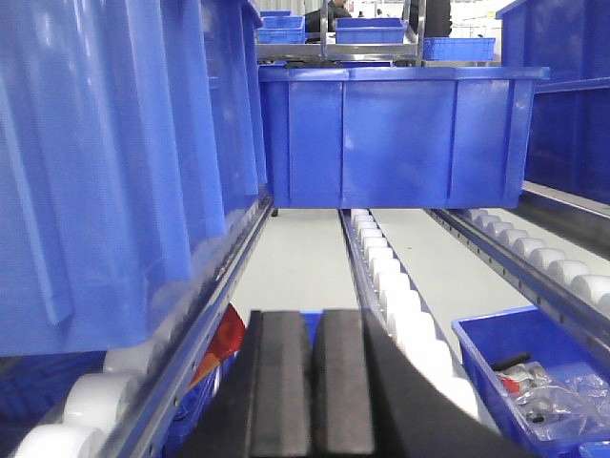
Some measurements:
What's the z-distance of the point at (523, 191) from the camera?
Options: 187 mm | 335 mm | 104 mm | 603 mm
603 mm

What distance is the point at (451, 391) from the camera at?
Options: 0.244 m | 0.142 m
0.244 m

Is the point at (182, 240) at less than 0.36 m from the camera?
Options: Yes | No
Yes

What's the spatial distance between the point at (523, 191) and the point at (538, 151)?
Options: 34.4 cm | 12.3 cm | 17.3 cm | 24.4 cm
17.3 cm

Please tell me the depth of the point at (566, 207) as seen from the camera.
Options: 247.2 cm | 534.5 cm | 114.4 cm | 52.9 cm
52.9 cm

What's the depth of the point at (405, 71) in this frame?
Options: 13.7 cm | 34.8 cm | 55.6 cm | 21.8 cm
55.6 cm

